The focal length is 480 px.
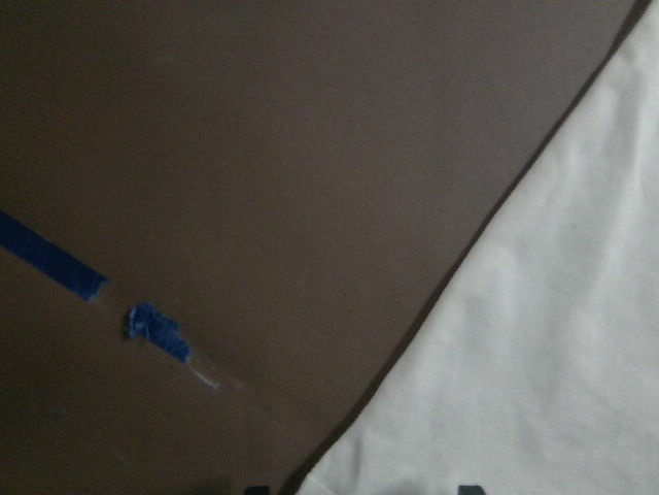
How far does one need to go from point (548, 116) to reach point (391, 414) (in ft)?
0.392

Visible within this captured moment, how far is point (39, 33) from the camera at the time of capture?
6.32 inches

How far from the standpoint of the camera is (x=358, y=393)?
0.551 ft

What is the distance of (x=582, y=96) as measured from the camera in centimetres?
17.1

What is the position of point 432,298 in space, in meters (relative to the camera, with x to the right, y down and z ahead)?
(0.036, 0.017, 0.169)

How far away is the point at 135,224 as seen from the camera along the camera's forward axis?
6.43 inches

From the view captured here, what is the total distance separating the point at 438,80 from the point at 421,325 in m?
0.086

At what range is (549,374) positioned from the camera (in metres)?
0.171

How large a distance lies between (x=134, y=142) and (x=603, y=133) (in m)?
0.165

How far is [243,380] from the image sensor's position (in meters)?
0.166

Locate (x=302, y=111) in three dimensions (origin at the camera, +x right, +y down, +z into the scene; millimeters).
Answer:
(-10, -48, 166)

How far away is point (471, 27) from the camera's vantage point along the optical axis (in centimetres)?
16.8

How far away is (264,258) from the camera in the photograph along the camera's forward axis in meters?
0.166

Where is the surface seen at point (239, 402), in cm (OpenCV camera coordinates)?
(-3.1, 5.3, 16.6)

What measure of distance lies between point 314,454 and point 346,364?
0.033 m

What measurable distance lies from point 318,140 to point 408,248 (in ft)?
0.160

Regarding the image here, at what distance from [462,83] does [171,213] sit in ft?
0.365

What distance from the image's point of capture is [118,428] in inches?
6.45
